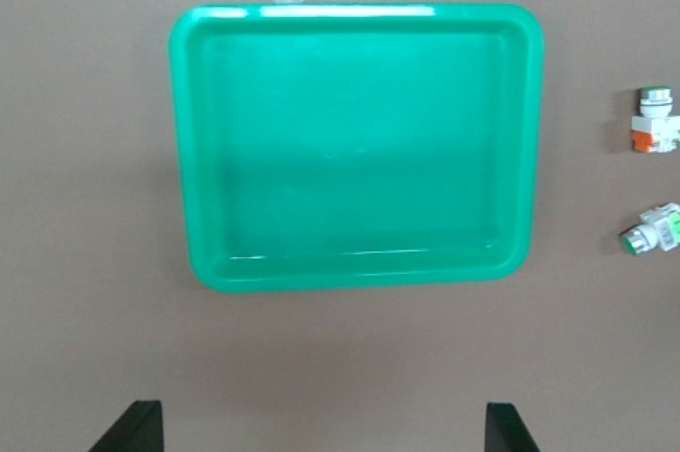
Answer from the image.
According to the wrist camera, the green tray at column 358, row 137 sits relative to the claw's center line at 9.7 centimeters up.
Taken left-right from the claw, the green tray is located 0.7 centimeters right.
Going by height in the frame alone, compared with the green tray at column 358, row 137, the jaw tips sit lower.
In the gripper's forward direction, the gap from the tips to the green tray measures 36.8 centimeters.
